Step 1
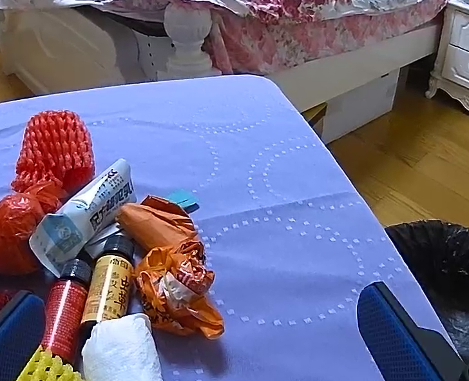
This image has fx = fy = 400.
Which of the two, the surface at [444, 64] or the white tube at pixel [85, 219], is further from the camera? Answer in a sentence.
The farther one is the surface at [444, 64].
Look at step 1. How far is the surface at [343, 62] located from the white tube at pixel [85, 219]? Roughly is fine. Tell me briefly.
Just about 115 centimetres.
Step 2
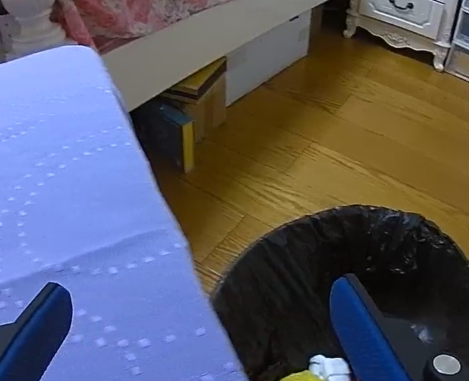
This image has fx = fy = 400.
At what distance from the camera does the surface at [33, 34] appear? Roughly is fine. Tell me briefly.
Maybe 54 centimetres.
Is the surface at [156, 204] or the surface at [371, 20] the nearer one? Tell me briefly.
Going with the surface at [156, 204].
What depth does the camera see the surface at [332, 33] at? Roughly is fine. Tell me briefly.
186 centimetres or so.
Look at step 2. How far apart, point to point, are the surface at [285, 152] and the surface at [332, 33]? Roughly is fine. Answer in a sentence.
I'd say 104 centimetres.
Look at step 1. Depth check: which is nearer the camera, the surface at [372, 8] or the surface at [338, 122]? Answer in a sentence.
The surface at [372, 8] is closer to the camera.
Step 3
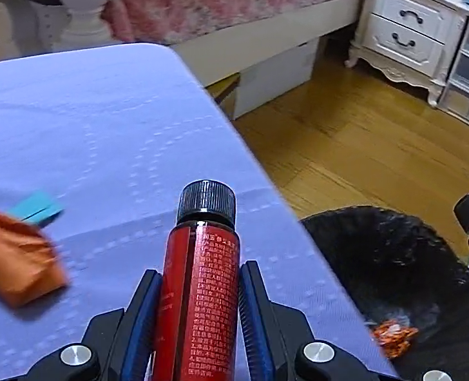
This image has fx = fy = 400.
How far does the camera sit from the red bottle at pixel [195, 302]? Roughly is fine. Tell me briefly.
10 centimetres from the camera.
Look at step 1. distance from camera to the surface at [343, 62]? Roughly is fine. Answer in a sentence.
The surface at [343, 62] sits about 120 centimetres away.
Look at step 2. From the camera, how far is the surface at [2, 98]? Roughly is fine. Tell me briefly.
26 centimetres.
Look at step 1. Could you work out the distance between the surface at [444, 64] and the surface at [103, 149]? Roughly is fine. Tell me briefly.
Around 196 centimetres, point to point.
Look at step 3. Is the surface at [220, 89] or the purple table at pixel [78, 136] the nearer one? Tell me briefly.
Looks like the purple table at pixel [78, 136].
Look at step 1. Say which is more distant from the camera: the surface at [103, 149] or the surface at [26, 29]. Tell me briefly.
Farther: the surface at [26, 29]
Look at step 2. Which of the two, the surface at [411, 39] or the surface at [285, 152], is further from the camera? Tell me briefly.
Farther: the surface at [411, 39]
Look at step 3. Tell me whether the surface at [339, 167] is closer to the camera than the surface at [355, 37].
yes
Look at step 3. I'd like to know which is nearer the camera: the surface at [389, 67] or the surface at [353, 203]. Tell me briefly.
Closer: the surface at [353, 203]
